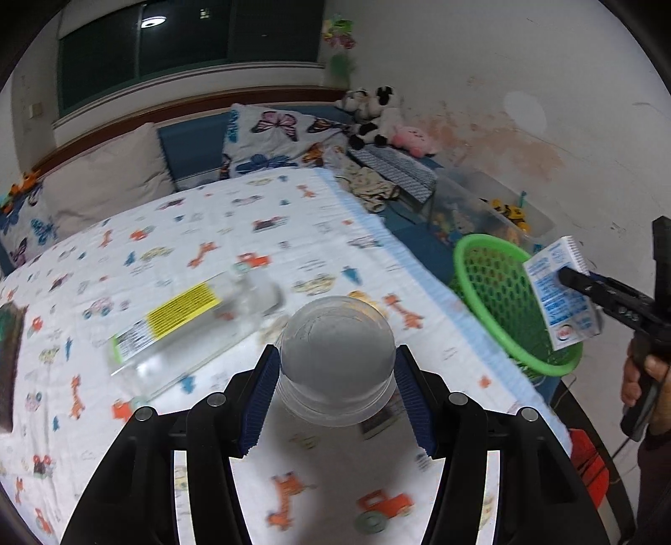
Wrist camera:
farther one between the point at column 496, row 188 and the point at column 374, row 382 - the point at column 496, row 188
farther one between the point at column 284, row 307 and the point at column 252, row 242 - the point at column 252, row 242
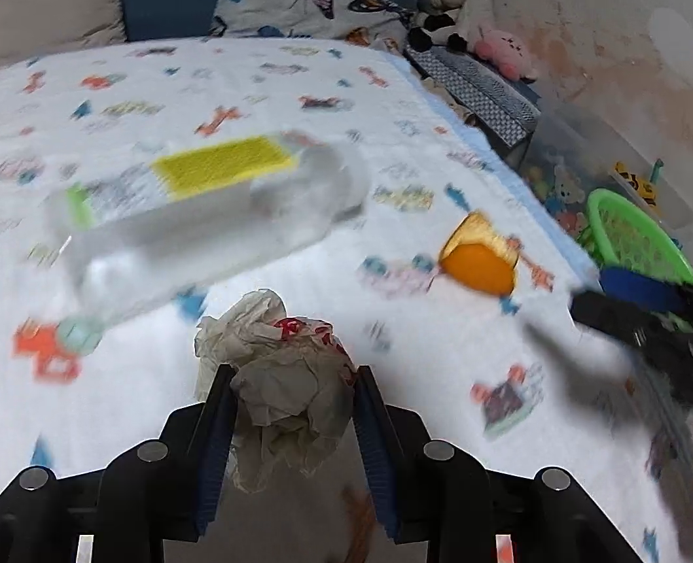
farther one between the point at column 207, row 105 and the point at column 266, row 234 - the point at column 207, row 105
farther one between the point at column 185, row 371 and the point at column 628, row 276 - the point at column 628, row 276
